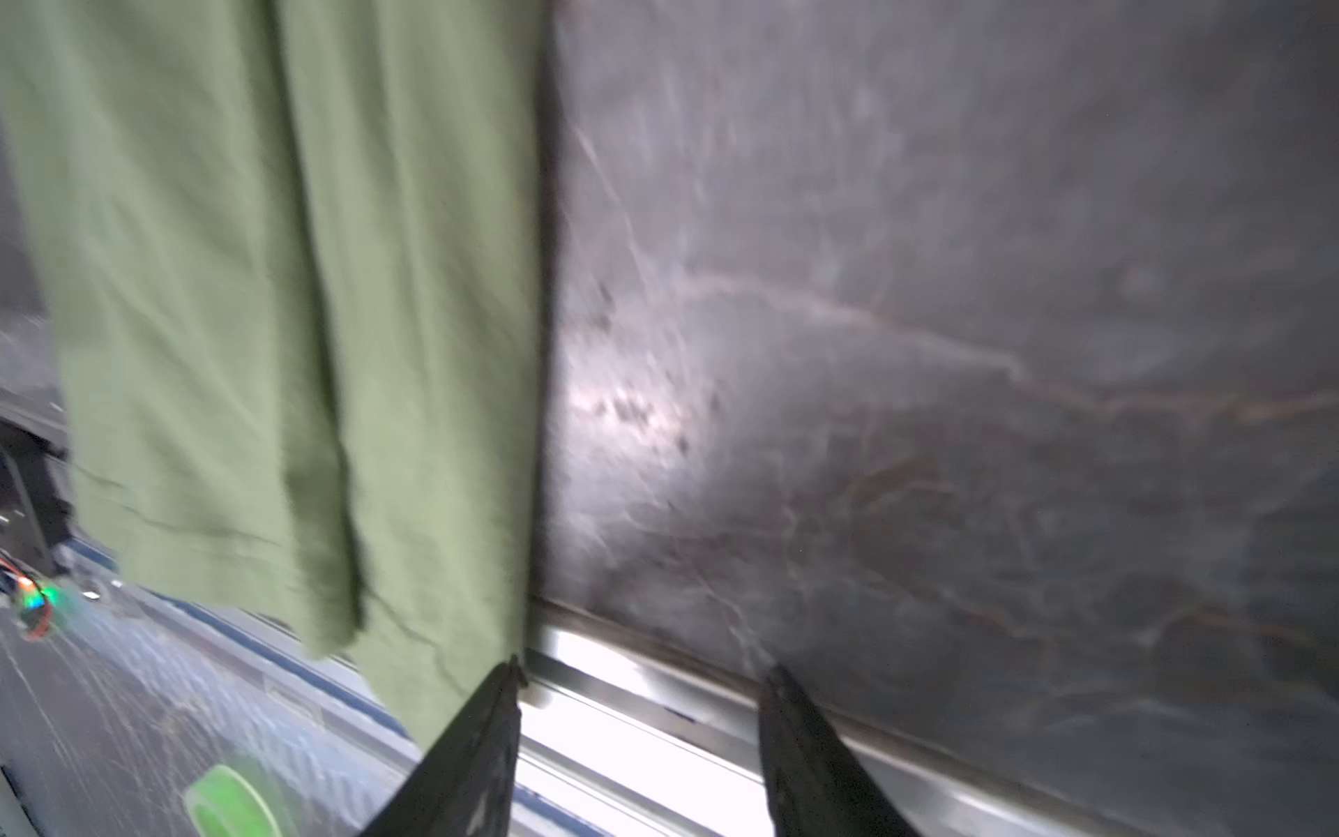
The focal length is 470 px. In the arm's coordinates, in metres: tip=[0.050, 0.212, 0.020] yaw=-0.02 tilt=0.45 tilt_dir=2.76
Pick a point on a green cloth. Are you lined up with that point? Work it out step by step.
Green cloth: pixel (276, 164)
Going straight down, the gripper lands at: (661, 642)
Offset right in the picture ~ -0.079 m
Offset up in the picture ~ 0.093 m
Picture right, in the arm's axes = (cos(yaw), sin(yaw)) = (cos(-0.02), sin(-0.02)) = (1.000, -0.020)
Picture up, in the arm's axes = (-sin(yaw), cos(yaw)) = (0.020, 1.000)
Move = offset right * picture right + offset up * picture up = -0.079 * (1.000, -0.020) + 0.093 * (0.020, 1.000) = (-0.077, 0.095) m
New position = tip + move = (0.050, 0.212) + (-0.077, 0.095) = (-0.027, 0.307) m
Length of the move = sqrt((-0.077)**2 + 0.095**2) = 0.122 m
Lined up (within 0.02 m)? 0.122 >= 0.02, so no
